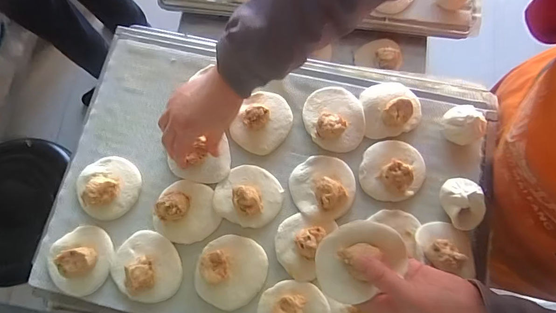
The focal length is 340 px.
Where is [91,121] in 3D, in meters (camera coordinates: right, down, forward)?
(-0.291, -0.055, 0.532)

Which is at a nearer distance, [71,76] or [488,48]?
[488,48]

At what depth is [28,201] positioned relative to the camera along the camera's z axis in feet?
2.409

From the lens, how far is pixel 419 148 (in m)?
0.503

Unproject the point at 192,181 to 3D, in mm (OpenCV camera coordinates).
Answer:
(-125, 36, 500)

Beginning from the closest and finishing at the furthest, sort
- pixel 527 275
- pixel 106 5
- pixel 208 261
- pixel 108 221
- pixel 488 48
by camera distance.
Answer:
pixel 208 261, pixel 108 221, pixel 527 275, pixel 488 48, pixel 106 5

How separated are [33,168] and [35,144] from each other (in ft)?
0.207

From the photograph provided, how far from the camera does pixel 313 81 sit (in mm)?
531

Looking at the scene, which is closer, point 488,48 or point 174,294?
point 174,294

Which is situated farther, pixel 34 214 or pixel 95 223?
pixel 34 214

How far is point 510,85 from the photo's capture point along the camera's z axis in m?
0.548

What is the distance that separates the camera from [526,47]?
0.815 m

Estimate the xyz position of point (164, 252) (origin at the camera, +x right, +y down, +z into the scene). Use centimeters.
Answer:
(-15.8, 13.4, 47.2)

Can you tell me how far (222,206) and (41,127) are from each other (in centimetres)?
136.0

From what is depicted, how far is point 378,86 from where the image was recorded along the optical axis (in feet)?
1.712

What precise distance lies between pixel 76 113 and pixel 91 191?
1269 millimetres

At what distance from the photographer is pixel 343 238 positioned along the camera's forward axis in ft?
1.181

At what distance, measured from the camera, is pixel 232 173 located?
1.632 feet

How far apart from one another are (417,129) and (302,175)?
185 millimetres

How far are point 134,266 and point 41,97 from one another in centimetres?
140.3

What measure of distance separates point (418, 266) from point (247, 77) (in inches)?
11.04

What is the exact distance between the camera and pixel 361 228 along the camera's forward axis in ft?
1.183

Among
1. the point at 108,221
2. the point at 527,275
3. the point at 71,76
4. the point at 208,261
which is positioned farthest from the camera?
the point at 71,76
